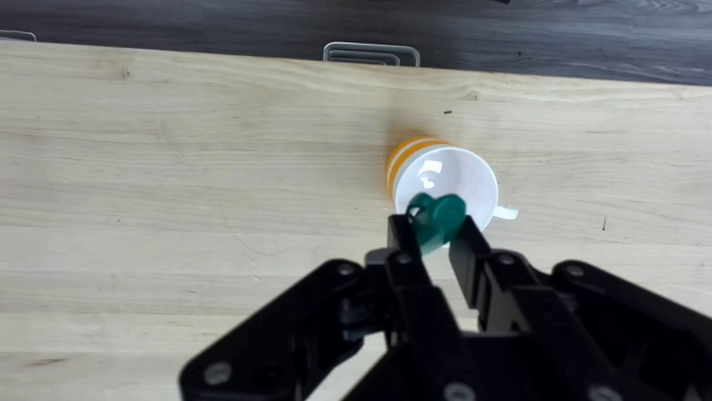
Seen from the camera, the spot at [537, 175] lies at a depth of 37 cm.
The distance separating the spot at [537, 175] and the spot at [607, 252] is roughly 11 cm.
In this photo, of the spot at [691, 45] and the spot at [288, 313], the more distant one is the spot at [691, 45].
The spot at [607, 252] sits 40 cm from the camera.
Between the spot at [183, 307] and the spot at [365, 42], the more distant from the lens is the spot at [365, 42].
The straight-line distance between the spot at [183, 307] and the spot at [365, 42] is 97 cm.
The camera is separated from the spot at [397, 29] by 115 cm.
